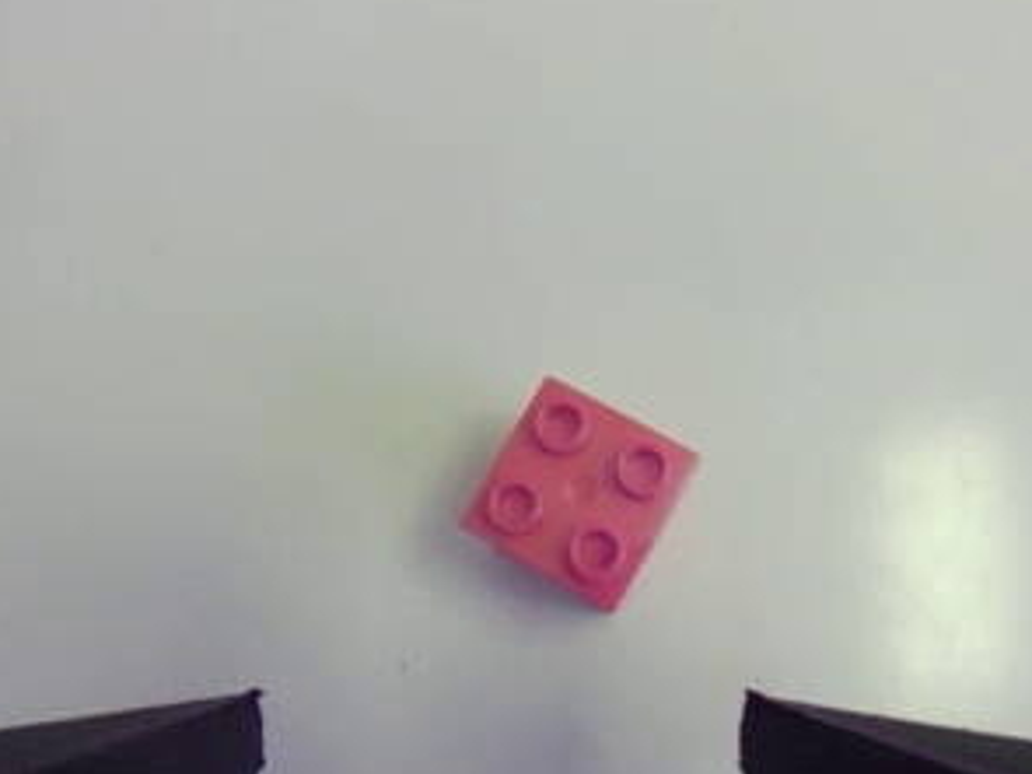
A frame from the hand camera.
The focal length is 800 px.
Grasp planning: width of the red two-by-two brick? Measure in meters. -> 0.031 metres.
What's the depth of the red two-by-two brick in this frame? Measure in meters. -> 0.137 metres.
